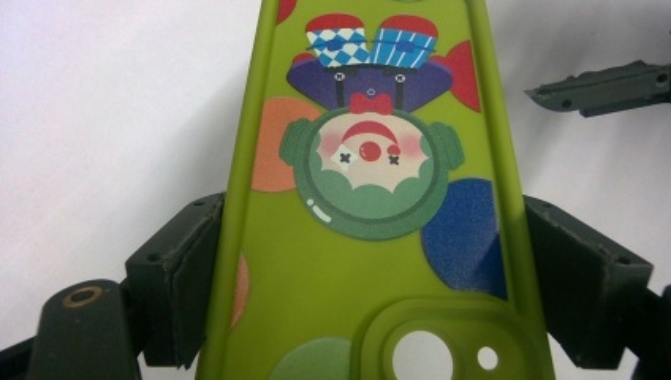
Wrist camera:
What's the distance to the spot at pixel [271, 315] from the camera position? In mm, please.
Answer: 72
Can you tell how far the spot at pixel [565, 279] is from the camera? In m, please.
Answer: 0.067
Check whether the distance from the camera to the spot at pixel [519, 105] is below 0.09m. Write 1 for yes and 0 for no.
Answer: 0
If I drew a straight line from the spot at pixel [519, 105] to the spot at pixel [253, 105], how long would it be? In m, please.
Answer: 0.173
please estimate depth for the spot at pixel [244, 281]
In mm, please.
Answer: 74
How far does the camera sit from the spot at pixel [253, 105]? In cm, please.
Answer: 8.9
